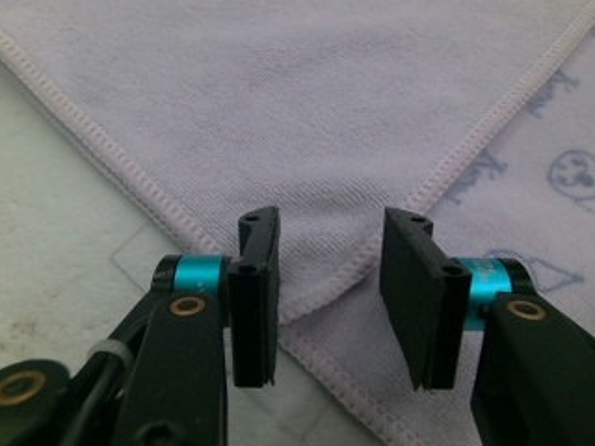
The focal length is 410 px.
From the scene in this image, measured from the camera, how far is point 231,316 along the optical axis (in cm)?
7.2

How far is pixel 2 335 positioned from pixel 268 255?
8.1 centimetres

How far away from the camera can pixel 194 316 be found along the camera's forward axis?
6.7cm

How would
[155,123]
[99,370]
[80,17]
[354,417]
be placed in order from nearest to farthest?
[99,370] → [354,417] → [155,123] → [80,17]

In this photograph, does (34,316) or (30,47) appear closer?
(34,316)

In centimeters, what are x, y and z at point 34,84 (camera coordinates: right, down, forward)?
(-8.3, -4.4, 12.5)

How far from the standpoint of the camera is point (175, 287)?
0.08m

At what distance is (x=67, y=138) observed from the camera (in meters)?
0.13

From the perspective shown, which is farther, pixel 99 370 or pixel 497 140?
pixel 497 140

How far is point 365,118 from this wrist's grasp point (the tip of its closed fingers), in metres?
0.05

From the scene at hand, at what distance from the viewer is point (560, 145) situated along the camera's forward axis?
0.438ft

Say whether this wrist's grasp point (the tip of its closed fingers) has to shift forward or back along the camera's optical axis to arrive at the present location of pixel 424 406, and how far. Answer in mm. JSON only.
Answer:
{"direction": "back", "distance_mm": 27}

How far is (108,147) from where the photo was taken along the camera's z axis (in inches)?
4.56

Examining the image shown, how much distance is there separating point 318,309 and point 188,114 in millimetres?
72

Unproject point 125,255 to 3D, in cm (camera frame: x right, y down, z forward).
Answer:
(-5.0, 0.9, 11.5)

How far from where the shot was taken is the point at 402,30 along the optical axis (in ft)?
0.51

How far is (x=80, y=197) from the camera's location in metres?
0.12

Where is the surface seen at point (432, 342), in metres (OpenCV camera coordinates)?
(0.024, 0.021, 0.072)

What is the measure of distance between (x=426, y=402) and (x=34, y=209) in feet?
0.40

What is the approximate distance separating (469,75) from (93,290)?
14.4cm

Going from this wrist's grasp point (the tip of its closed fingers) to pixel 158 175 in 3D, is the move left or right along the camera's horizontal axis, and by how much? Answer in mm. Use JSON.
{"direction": "left", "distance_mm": 46}

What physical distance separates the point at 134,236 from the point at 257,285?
6.3cm

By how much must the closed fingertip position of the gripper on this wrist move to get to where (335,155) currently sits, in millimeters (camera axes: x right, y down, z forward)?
(3, -27, 5)

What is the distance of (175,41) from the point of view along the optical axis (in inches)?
5.47

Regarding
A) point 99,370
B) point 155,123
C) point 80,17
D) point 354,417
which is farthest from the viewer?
point 80,17

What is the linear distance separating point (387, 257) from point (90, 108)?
0.10 meters

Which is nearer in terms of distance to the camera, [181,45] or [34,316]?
[34,316]
